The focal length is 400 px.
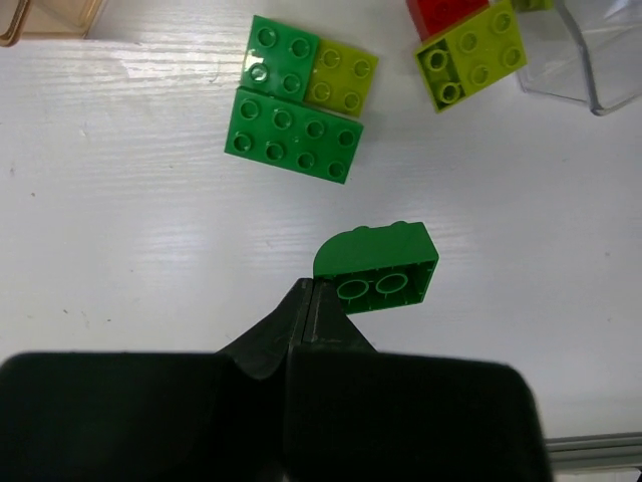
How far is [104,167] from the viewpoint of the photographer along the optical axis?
22.9 cm

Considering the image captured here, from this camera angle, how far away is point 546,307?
298 millimetres

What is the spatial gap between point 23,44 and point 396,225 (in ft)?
0.686

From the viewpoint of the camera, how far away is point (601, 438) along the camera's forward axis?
1.226ft

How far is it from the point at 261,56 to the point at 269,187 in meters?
0.079

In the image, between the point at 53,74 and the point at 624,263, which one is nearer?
the point at 53,74

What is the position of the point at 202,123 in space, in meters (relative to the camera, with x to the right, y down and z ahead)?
(-0.067, -0.069, 0.222)

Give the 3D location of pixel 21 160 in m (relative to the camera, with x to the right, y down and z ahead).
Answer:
(-0.172, -0.048, 0.223)

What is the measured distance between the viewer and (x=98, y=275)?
0.258 meters

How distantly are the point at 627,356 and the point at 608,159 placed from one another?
0.184 m

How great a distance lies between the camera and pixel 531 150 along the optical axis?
243 mm

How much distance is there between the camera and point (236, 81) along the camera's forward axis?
214mm

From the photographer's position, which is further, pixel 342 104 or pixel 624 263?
pixel 624 263

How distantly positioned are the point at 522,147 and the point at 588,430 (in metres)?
0.296

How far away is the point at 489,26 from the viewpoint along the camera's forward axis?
0.177 m

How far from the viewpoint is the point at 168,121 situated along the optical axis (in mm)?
220

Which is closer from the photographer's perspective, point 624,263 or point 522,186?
point 522,186

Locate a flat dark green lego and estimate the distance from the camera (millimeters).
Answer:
[293,137], 192 millimeters
